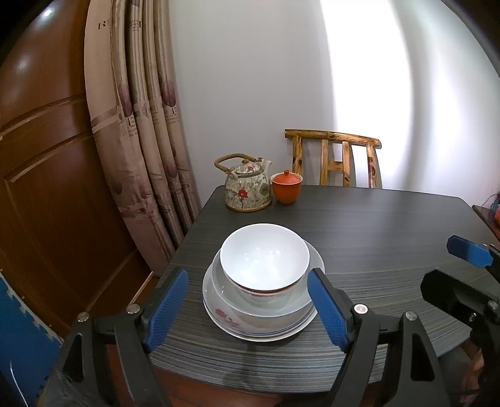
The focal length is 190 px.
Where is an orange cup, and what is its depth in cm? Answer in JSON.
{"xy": [287, 182], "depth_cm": 48.1}
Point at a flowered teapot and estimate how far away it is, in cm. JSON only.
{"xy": [247, 181], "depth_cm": 47.3}
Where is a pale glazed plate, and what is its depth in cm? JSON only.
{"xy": [299, 298], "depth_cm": 20.6}
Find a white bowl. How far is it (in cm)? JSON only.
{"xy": [264, 257], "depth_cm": 24.2}
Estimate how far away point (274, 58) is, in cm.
55.4
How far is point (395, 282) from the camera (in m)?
0.259
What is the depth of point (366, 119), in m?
0.584
